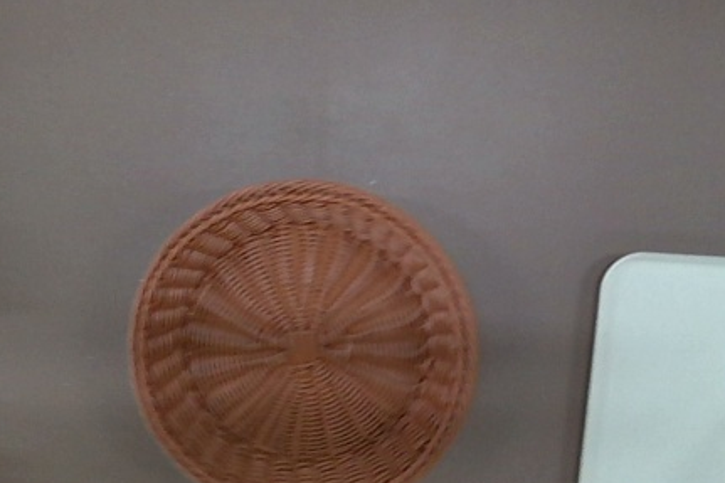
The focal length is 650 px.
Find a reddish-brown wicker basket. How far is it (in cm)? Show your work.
Location: (306, 327)
Edge pixels: (182, 228), (426, 471)
Span in pixels = √((426 - 182)² + (471 - 228)²) = 344 px
Actual span ≈ 28.9 cm
Distance from the camera = focal length · actual span / span in pixels = 650 · 28.9 / 344 = 54.6 cm
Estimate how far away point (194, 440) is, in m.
0.582
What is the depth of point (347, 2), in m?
0.561
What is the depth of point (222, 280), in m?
0.582
